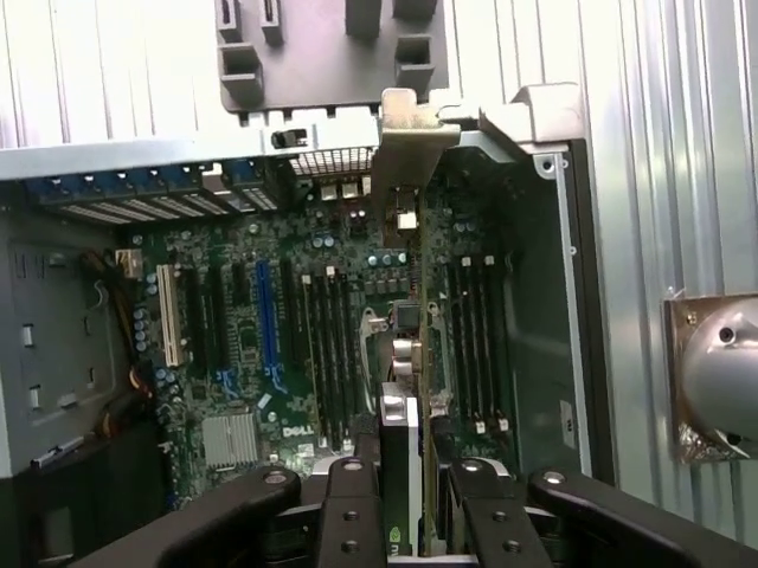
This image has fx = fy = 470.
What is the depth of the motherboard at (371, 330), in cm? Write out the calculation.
Real size ~ 32.1 cm
Endpoints: (140, 356), (503, 316)
Apparent size = sqrt((503 - 140)**2 + (356 - 316)**2) = 365 px
Depth = focal length * real size / apparent size = 470 * 32.1 / 365 = 41.3 cm
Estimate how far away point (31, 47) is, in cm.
42.2
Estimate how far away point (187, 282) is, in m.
0.404
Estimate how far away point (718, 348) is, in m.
0.415
